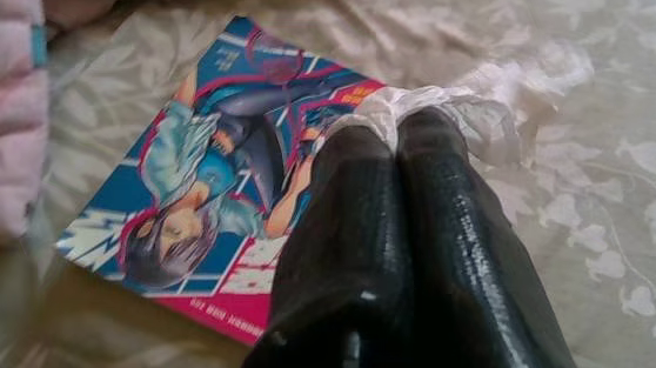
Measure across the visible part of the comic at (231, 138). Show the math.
Actual span ≈ 21.4 cm
Endpoints: (154, 299), (279, 41)
Span in pixels = √((279 − 154)² + (299 − 41)²) = 287 px
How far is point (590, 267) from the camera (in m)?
0.339
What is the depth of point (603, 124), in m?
0.412
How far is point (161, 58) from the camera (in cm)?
39.0
